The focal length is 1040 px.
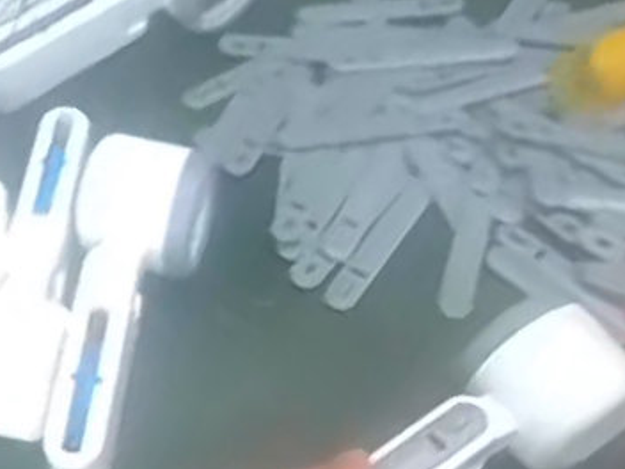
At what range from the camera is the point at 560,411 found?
1.377 feet

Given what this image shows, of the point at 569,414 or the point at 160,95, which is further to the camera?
the point at 160,95

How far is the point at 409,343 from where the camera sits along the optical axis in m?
0.48

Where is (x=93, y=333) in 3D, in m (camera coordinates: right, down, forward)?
(-0.090, 0.040, 0.421)

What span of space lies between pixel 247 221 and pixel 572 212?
0.509 ft

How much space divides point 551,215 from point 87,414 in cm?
25.0

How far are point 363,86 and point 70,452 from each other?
0.876 ft

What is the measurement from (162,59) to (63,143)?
9.9 cm

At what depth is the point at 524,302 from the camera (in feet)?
1.63

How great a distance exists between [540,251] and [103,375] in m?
0.22

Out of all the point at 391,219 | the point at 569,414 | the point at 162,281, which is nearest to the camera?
the point at 569,414

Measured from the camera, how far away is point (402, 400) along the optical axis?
468mm

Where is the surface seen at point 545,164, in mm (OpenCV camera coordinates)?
(112, -34, 546)

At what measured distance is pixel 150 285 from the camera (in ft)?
1.51

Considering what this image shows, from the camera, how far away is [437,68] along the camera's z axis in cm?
57.0

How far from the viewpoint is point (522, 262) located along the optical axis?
51.3 cm

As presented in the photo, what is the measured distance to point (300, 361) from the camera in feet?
1.55

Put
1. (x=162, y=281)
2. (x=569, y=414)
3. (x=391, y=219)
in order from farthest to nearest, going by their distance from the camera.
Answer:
(x=391, y=219), (x=162, y=281), (x=569, y=414)

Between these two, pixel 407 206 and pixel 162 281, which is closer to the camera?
pixel 162 281

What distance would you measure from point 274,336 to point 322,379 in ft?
0.10

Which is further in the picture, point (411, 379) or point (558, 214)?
point (558, 214)

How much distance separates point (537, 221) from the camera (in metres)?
0.53

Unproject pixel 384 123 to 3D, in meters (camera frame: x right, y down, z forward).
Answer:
(0.035, -0.056, 0.549)
